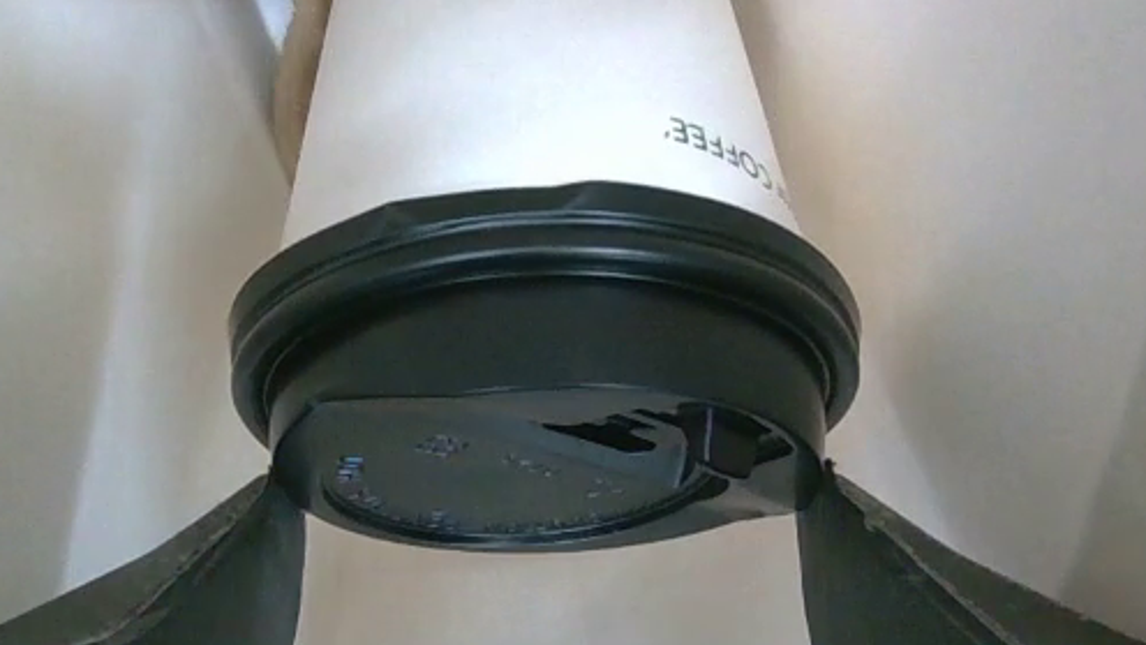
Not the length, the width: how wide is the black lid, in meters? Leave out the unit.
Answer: 0.089
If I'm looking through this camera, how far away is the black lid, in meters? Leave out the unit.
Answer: 0.122
